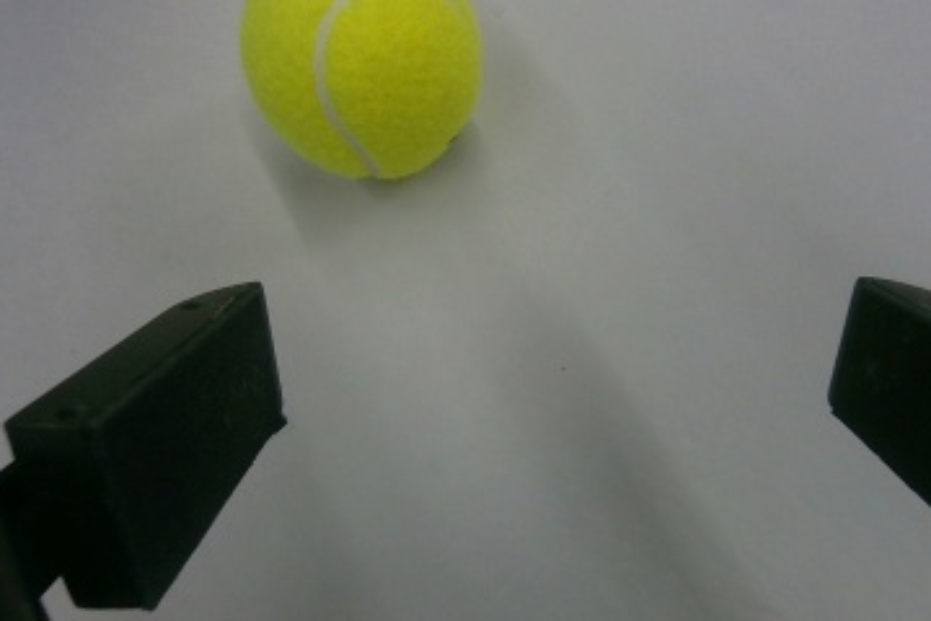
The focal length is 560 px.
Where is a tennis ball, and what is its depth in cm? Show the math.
Location: (360, 65)
Edges: (252, 89), (477, 89)
Apparent span = 477 - 252 = 225 px
True span ~ 5.9 cm
Distance from the camera = focal length * true span / apparent span = 560 * 5.9 / 225 = 14.7 cm
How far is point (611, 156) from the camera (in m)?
0.190
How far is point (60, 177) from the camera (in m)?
0.190
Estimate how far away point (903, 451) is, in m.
0.076
